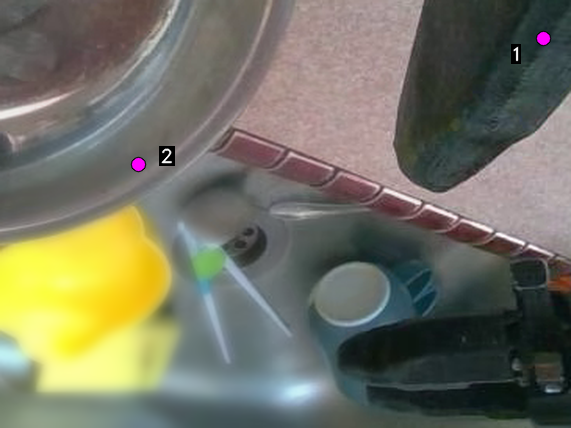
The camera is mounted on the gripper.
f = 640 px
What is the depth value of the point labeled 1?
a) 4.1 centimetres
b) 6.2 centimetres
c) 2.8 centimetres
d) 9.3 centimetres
b
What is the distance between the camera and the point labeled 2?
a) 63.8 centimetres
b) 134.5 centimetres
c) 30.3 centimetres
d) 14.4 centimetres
d
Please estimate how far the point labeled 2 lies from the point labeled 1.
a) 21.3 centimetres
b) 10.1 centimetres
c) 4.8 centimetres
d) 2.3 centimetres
b
